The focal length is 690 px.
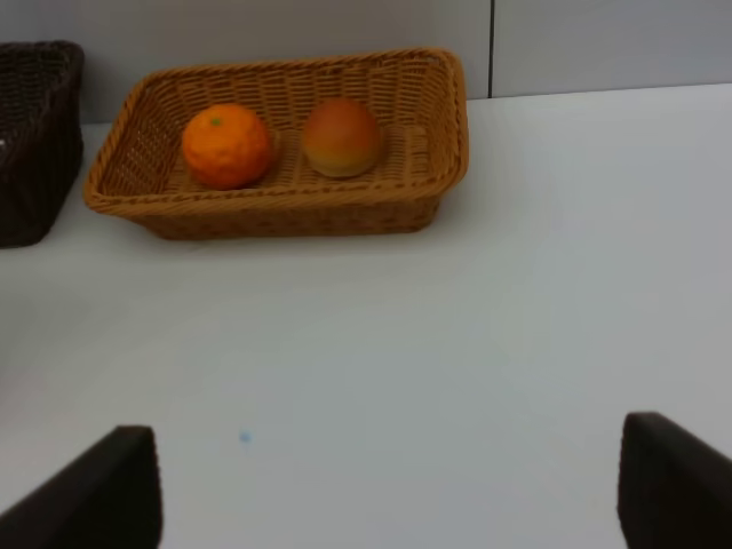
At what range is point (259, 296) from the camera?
0.480 metres

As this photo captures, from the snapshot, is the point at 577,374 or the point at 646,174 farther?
the point at 646,174

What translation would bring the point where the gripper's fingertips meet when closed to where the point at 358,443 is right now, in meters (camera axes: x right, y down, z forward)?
(-0.007, 0.063, 0.274)

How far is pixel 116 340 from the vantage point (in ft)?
1.529

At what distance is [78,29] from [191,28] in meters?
0.100

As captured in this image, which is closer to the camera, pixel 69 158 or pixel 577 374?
pixel 577 374

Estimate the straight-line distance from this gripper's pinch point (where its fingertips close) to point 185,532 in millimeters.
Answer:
287

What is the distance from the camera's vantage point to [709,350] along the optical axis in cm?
41.2

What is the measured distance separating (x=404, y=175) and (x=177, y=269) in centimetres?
19.0

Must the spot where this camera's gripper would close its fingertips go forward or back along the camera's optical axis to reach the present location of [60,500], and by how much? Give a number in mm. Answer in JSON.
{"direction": "back", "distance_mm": 28}

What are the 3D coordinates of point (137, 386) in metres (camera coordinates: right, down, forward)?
(-0.142, 0.067, 0.438)

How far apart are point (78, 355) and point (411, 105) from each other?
0.329 meters

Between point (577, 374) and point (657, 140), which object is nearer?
point (577, 374)

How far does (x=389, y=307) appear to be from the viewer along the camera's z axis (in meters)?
0.461

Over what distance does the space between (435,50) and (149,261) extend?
0.279 meters

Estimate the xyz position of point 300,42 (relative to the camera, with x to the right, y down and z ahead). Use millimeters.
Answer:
(-55, -204, 597)

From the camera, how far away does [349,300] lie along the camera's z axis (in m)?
0.468

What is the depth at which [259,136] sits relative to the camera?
54.4 cm

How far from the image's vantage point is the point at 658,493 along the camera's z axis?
0.104m

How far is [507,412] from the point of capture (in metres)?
0.397

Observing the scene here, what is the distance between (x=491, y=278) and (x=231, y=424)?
0.643 feet

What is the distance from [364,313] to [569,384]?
5.39 inches

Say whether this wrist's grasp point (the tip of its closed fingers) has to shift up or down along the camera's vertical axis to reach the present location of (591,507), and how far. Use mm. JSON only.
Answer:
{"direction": "down", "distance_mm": 86}

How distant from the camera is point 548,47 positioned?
58.4 centimetres

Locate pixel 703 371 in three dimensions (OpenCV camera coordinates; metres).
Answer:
(0.197, 0.053, 0.403)
